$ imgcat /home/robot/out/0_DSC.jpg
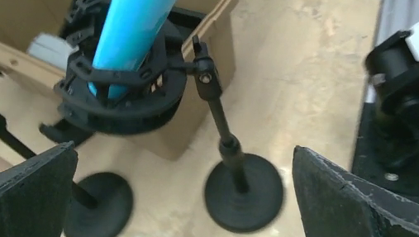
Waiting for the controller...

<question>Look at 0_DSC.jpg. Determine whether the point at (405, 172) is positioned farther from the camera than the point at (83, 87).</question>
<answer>yep</answer>
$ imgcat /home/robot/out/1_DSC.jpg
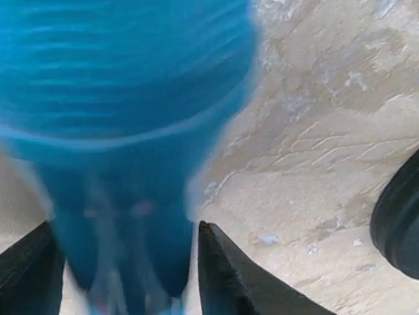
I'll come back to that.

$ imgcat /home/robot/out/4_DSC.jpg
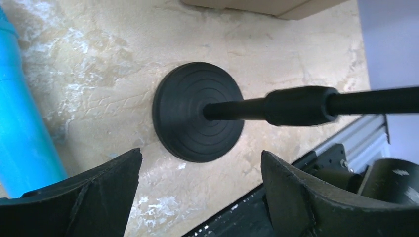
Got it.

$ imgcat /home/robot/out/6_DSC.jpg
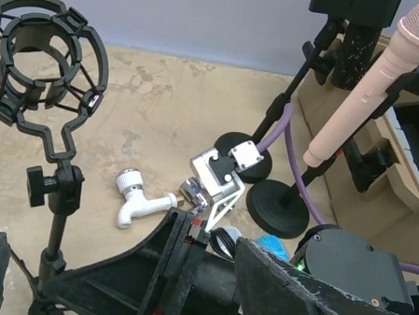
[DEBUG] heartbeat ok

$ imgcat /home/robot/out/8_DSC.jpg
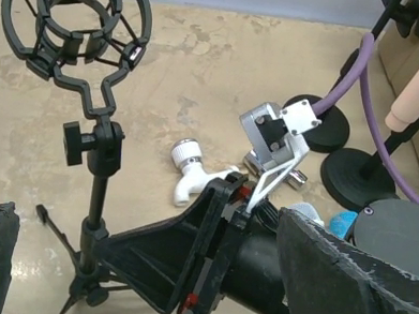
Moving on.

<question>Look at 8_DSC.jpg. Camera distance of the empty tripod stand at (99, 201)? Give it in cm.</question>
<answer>32.9</answer>
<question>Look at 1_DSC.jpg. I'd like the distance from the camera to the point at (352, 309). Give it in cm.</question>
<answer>26.4</answer>
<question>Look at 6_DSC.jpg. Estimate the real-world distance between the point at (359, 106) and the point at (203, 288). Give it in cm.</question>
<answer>30.9</answer>
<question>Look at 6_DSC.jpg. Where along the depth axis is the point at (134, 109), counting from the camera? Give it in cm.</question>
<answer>71.6</answer>
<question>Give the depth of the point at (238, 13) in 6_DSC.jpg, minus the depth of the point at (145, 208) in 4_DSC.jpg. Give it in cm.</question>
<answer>66.0</answer>
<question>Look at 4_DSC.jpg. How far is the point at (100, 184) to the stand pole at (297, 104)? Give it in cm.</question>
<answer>10.6</answer>
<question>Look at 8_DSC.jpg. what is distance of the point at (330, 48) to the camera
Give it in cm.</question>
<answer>87.9</answer>
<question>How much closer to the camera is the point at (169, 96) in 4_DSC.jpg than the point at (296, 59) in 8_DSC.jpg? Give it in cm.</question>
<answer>62.2</answer>
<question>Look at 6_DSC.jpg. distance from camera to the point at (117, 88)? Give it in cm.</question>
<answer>73.6</answer>
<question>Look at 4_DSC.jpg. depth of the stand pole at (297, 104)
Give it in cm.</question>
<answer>11.8</answer>
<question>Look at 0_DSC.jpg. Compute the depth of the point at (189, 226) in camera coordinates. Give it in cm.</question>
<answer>48.2</answer>
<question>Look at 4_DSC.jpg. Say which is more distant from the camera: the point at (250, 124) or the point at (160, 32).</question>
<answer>point at (250, 124)</answer>
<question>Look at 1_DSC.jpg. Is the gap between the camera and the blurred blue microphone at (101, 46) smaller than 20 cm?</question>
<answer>yep</answer>
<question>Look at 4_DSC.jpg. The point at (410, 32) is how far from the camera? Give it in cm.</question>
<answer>40.9</answer>
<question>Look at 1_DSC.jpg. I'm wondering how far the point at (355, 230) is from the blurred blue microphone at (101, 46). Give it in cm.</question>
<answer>14.1</answer>
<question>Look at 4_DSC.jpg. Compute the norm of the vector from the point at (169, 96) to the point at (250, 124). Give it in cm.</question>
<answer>12.1</answer>
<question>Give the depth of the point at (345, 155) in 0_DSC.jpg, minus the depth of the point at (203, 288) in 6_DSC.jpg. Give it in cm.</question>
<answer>20.6</answer>
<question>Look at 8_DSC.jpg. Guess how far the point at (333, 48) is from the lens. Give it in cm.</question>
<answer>88.1</answer>
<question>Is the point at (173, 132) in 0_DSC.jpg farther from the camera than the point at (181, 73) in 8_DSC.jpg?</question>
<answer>nope</answer>
